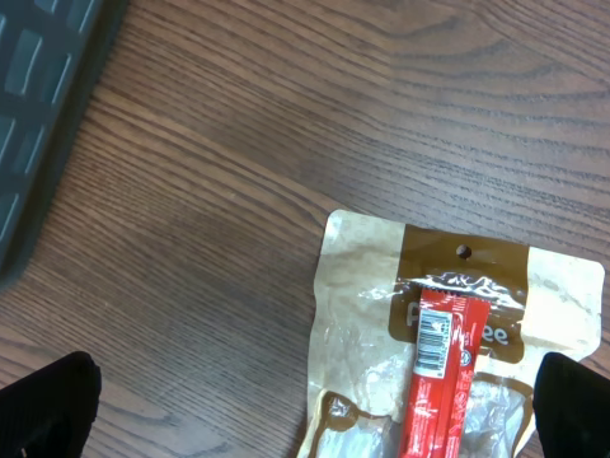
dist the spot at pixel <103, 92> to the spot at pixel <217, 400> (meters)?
0.197 m.
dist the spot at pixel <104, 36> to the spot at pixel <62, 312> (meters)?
0.165 m.
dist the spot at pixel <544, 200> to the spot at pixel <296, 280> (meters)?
0.148 m.
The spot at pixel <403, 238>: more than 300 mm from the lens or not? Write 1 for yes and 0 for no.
0
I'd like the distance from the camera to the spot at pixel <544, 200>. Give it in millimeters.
230 mm.
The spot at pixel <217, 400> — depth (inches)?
9.9 in.
